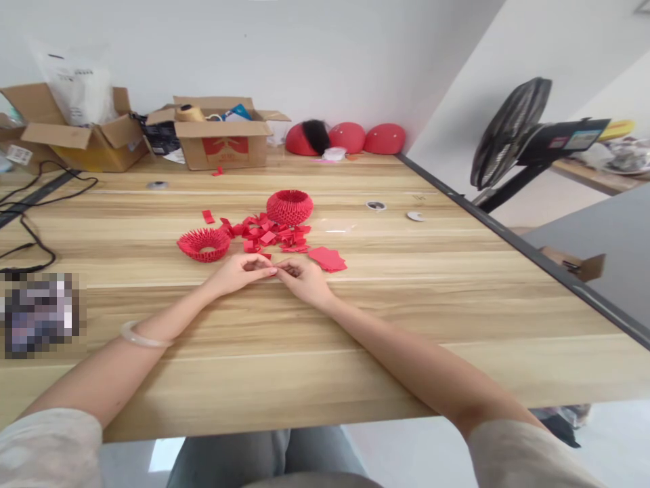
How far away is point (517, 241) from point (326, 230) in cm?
46.9

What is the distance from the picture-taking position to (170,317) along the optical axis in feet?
0.761

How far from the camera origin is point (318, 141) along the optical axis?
0.802 meters

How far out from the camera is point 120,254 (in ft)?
1.099

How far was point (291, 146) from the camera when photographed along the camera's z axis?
2.707ft

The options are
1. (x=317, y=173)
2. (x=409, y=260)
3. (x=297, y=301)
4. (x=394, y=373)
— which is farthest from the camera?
(x=317, y=173)

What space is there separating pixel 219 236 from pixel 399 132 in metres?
0.920

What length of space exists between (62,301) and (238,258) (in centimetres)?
30.4

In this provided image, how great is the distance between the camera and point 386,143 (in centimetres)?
93.6

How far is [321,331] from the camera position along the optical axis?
1.038 feet

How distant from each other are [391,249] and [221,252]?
1.168 ft

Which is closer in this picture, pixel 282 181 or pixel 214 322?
pixel 214 322

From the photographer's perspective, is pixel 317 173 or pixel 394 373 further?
pixel 317 173

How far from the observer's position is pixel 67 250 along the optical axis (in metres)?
0.314

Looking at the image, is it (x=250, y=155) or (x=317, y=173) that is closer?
(x=250, y=155)

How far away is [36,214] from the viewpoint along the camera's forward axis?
0.353 meters

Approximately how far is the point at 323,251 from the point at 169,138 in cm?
75.0

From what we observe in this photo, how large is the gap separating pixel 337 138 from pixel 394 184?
0.360 meters

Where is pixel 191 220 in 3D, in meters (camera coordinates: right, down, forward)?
(-0.315, -0.074, 0.446)

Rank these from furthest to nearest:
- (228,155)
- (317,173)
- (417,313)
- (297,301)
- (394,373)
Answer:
1. (317,173)
2. (228,155)
3. (417,313)
4. (297,301)
5. (394,373)

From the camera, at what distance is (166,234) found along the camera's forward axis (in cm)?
40.1

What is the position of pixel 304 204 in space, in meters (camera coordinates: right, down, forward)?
(-0.047, -0.108, 0.447)

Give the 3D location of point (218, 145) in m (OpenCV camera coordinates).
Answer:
(-0.317, -0.392, 0.584)
